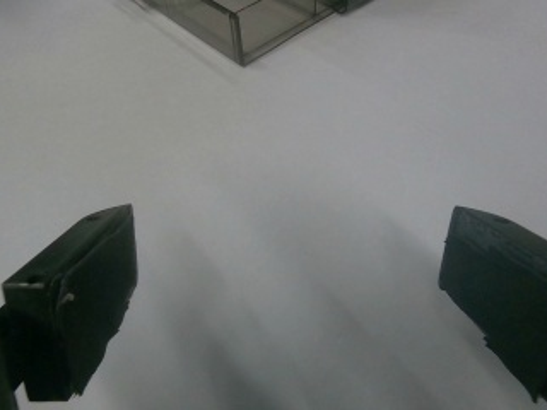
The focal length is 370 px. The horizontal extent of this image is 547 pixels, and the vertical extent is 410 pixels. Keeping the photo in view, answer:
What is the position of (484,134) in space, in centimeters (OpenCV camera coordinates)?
(9.9, -3.3, 18.1)

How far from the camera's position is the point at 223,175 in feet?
0.55

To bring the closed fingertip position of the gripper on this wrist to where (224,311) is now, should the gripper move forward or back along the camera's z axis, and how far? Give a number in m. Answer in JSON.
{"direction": "forward", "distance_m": 0.018}

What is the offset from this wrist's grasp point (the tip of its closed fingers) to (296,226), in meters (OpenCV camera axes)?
(0.007, 0.002, 0.039)

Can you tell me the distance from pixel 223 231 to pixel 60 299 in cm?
9.2

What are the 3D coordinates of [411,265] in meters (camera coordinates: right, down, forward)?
(0.051, 0.023, 0.141)

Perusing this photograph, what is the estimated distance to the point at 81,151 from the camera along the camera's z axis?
17.7cm

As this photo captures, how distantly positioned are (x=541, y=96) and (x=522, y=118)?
0.02 meters

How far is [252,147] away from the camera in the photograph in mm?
177

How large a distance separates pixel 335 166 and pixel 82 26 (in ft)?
0.67

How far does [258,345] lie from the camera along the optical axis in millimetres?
125

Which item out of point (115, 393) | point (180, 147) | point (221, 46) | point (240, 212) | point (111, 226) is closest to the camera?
point (111, 226)

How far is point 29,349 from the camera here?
6.1 centimetres

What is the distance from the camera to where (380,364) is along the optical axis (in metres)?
0.12

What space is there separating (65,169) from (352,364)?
15.0 cm

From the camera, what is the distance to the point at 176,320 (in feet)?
0.42

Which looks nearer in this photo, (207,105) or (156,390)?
(156,390)

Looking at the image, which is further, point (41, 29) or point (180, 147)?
point (41, 29)

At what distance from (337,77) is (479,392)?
15.8 cm

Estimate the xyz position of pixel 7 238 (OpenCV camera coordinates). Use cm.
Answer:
(-11.2, 1.4, 14.9)

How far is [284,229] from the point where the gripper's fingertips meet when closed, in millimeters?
38

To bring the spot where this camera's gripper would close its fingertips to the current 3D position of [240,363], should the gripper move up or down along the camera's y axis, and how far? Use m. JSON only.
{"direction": "down", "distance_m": 0.045}

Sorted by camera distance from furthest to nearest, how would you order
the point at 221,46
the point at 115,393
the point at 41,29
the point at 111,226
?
the point at 41,29 > the point at 221,46 > the point at 115,393 > the point at 111,226

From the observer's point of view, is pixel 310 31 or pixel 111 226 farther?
pixel 310 31

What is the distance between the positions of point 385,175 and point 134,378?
12.7 cm

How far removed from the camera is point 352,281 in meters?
0.14

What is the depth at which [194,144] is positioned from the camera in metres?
0.18
